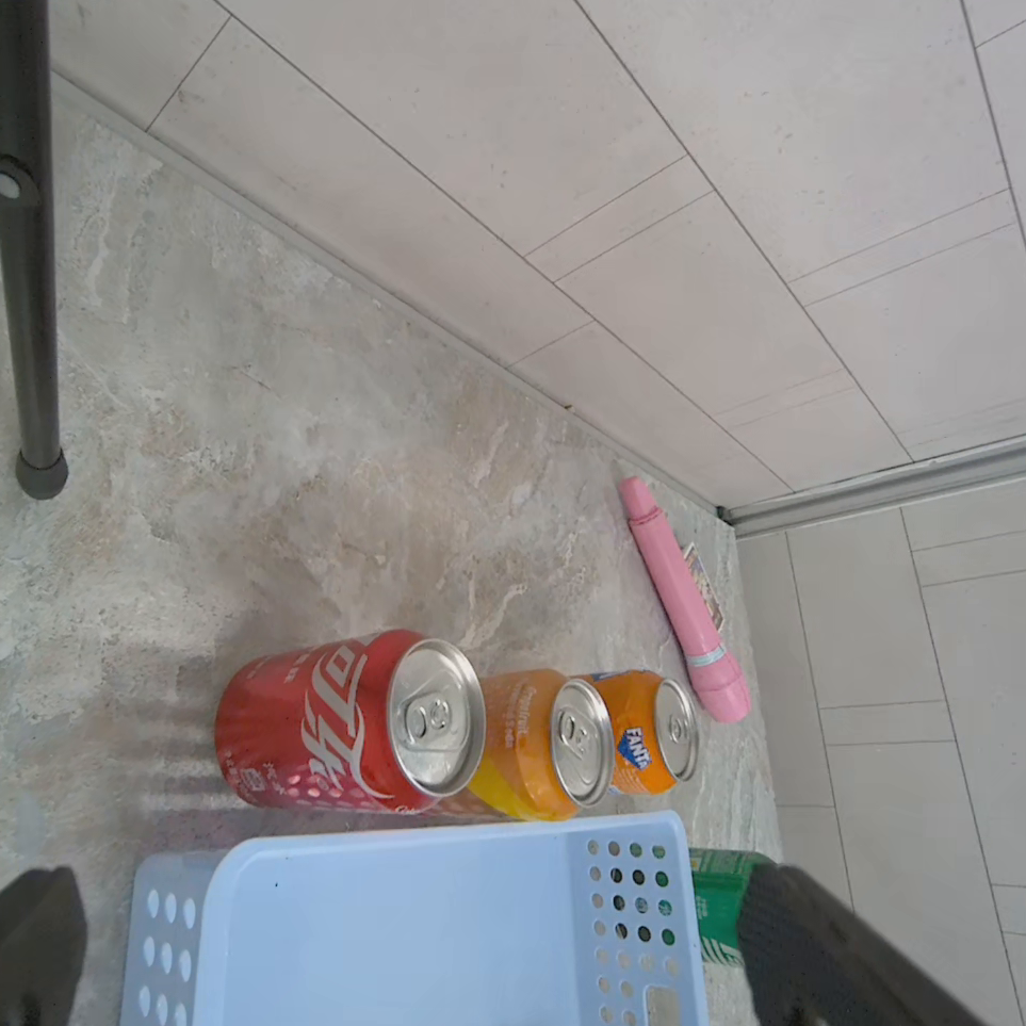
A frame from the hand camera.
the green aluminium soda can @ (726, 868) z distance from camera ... 0.456 metres
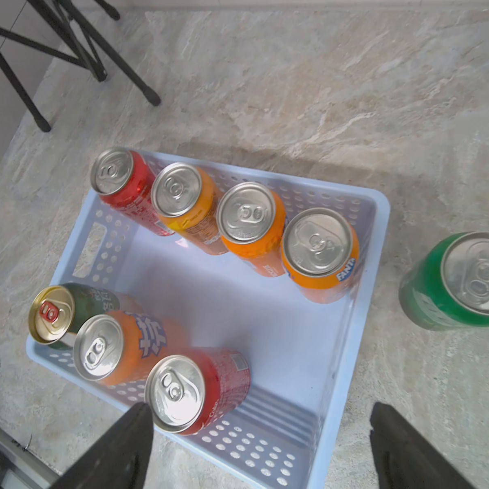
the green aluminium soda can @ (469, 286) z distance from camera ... 0.187 metres
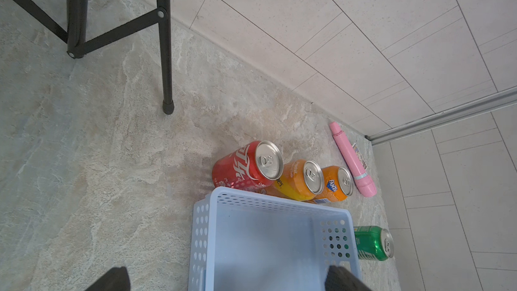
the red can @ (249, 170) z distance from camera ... 0.291 metres
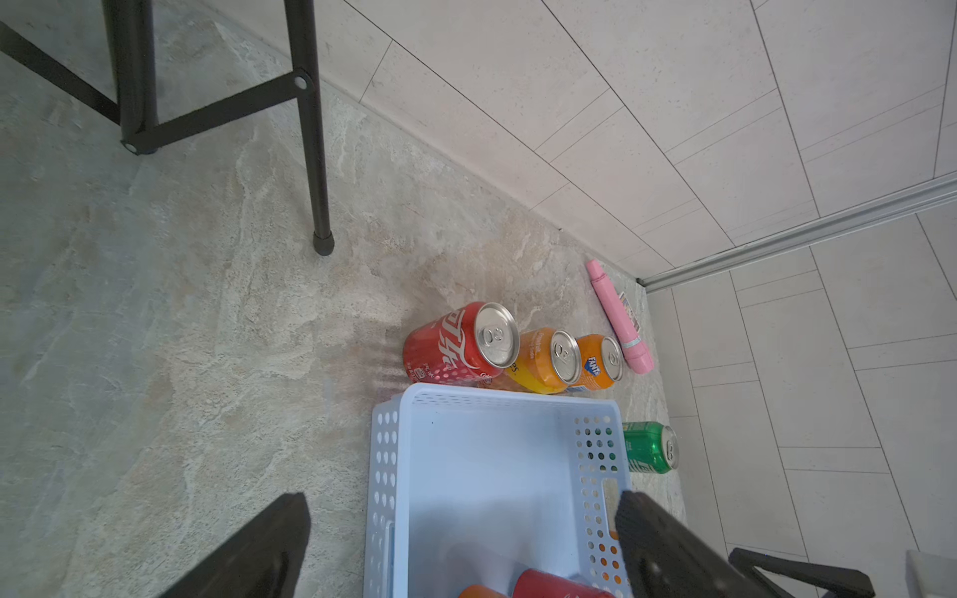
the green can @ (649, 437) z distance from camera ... 0.441 metres
